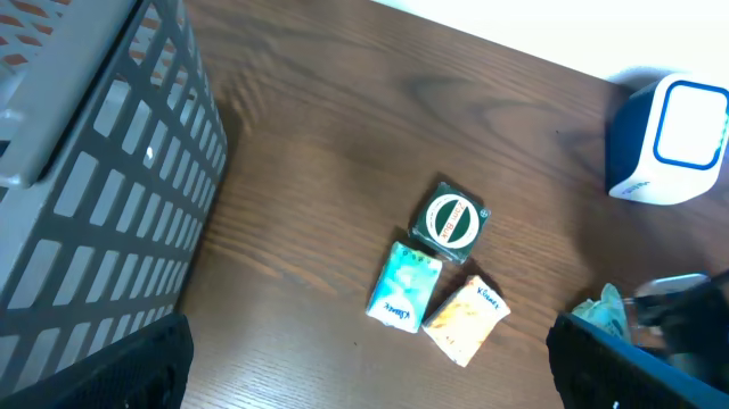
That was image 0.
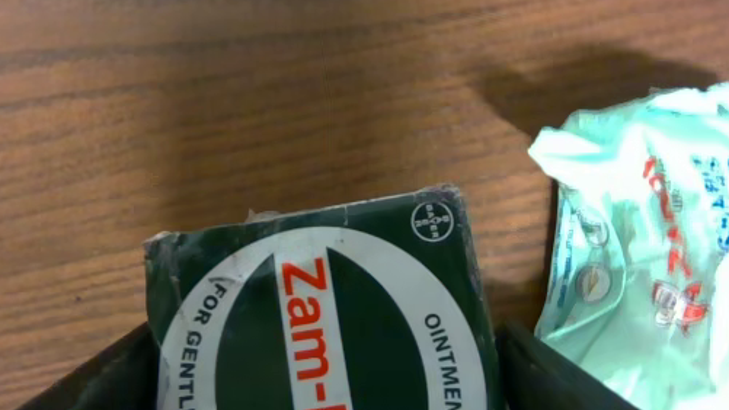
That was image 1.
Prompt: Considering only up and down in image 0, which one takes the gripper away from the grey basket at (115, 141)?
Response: Down

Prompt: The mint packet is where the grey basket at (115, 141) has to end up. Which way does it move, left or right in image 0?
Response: Right

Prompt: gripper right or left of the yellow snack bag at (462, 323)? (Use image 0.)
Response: Left

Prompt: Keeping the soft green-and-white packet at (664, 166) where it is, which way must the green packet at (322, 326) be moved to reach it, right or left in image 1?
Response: Right

